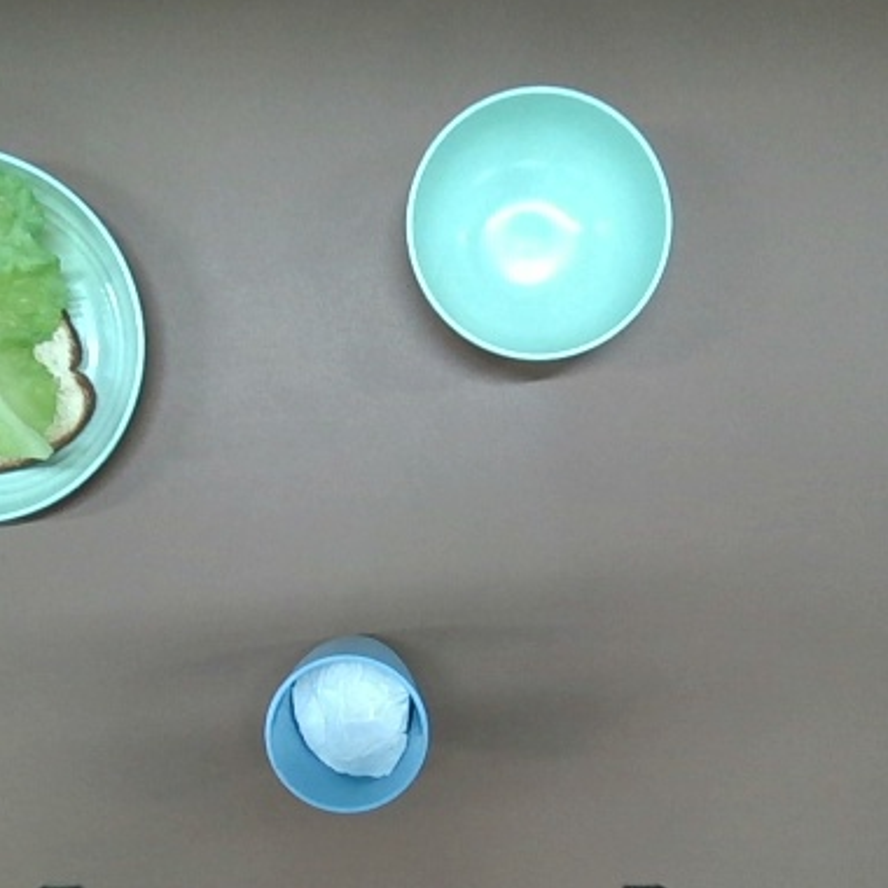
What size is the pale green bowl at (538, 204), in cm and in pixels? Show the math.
True size ≈ 13.6 cm
Opposite edges: (539, 87), (539, 358)
Apparent size = 358 - 87 = 271 px
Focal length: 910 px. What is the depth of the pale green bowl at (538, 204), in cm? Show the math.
Distance from the camera = focal length × true size / apparent size = 910 × 13.6 / 271 = 45.7 cm
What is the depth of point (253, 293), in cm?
51.1
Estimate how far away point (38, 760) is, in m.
0.54
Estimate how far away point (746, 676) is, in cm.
54.7
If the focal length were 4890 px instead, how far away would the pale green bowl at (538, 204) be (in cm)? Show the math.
Distance from the camera = focal length × true size / apparent size = 4890 × 13.6 / 271 = 245.4 cm
